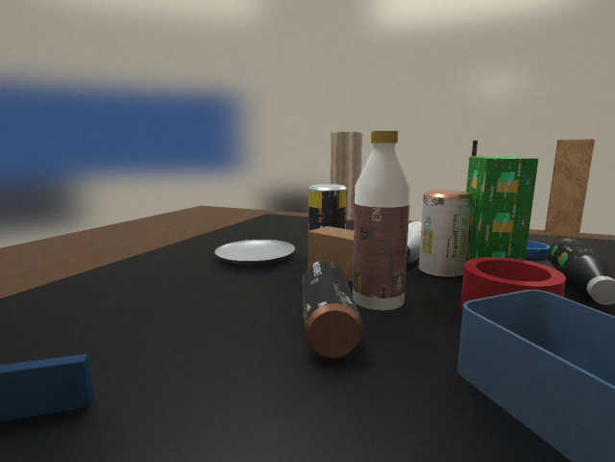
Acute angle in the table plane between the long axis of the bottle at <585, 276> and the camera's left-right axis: 68°
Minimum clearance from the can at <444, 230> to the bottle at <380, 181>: 9 centimeters
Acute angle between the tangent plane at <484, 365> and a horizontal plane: 90°
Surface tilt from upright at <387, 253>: 0°
